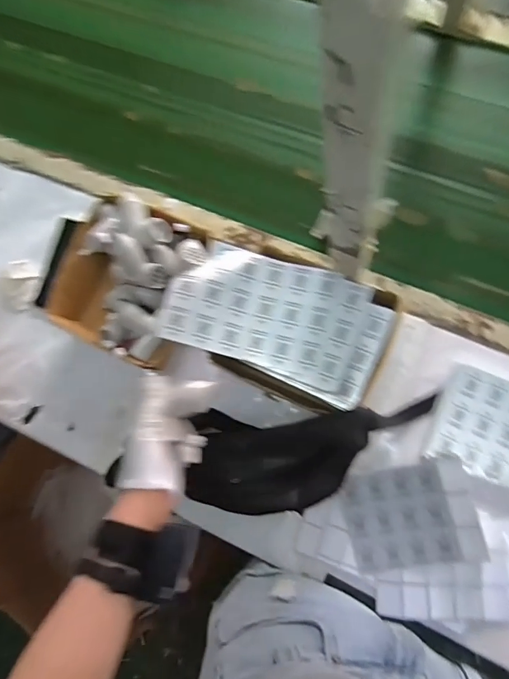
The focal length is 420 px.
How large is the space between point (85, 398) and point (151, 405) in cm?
29.7

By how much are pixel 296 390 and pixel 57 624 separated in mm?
338

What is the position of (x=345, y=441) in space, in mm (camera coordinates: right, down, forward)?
(117, 131, 520)

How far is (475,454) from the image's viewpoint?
20.95 inches

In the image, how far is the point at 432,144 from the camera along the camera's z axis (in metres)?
0.72

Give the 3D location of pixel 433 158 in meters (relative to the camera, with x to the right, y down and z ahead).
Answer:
(0.306, -0.306, 0.734)

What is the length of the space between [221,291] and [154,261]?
0.14 meters

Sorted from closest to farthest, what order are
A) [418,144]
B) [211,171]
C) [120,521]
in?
1. [120,521]
2. [418,144]
3. [211,171]

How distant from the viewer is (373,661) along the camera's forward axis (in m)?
0.36

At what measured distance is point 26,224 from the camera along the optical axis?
73.6 cm

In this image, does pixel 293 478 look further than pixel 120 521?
Yes

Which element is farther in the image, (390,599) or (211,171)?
(211,171)

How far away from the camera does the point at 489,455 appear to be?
0.53 m

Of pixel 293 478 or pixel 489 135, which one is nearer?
pixel 293 478

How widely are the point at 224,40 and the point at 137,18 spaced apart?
0.16m

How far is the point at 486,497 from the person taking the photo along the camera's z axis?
52.6 cm

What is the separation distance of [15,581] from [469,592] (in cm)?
100.0

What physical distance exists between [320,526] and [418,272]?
40.2 cm

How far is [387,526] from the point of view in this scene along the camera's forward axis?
0.53 meters

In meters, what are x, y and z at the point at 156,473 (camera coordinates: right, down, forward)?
(-0.100, 0.139, 0.426)

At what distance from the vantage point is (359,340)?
1.712 feet

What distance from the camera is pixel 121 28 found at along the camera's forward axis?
0.84m

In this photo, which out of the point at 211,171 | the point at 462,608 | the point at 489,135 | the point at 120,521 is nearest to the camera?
the point at 120,521
